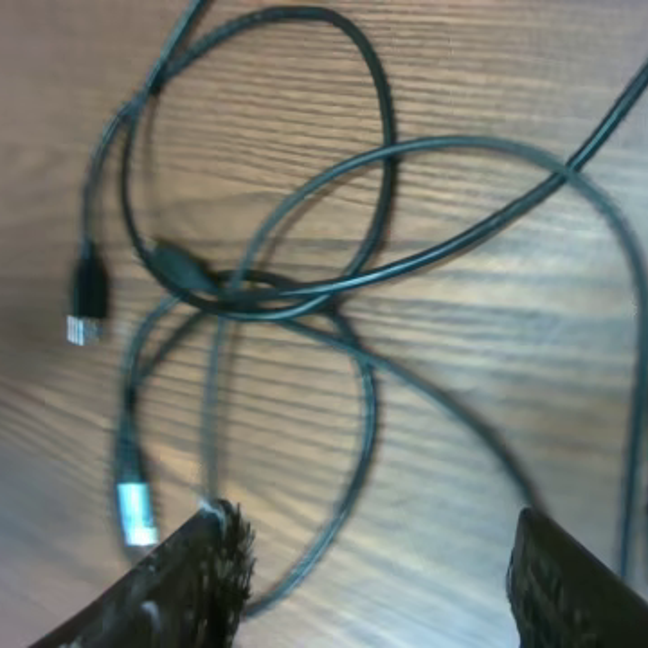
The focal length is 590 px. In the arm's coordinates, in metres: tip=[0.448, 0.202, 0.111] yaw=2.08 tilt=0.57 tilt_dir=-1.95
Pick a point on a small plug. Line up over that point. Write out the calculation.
Small plug: at (92, 281)
Going straight down, the gripper lands at: (513, 423)
Error right in the picture ≈ -0.198 m
Error up in the picture ≈ 0.053 m
Picture right, in the arm's axes = (cos(yaw), sin(yaw)) = (cos(2.08), sin(2.08)) = (-0.487, 0.873)
Picture up, in the arm's axes = (-sin(yaw), cos(yaw)) = (-0.873, -0.487)
Move = error right · picture right + error up · picture up = -0.198 · (-0.487, 0.873) + 0.053 · (-0.873, -0.487) = (0.050, -0.199) m
Goal = tip + move = (0.448, 0.202) + (0.050, -0.199) = (0.498, 0.003) m
Distance to move = √(0.050² + (-0.199)²) = 0.205 m
Already lined up (within 0.02 m)? 0.205 ≥ 0.02, so no
